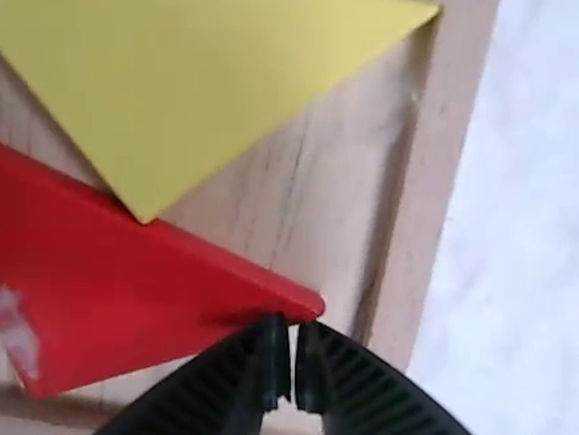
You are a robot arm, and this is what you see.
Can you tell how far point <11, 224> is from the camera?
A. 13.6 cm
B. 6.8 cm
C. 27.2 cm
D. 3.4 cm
A. 13.6 cm
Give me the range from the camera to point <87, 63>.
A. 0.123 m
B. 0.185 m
A. 0.123 m
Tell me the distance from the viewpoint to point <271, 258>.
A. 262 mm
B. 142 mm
B. 142 mm
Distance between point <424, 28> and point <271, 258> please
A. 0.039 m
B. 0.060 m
B. 0.060 m
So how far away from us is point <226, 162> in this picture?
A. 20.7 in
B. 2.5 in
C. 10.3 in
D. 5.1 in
D. 5.1 in
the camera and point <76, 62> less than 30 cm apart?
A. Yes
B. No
A. Yes
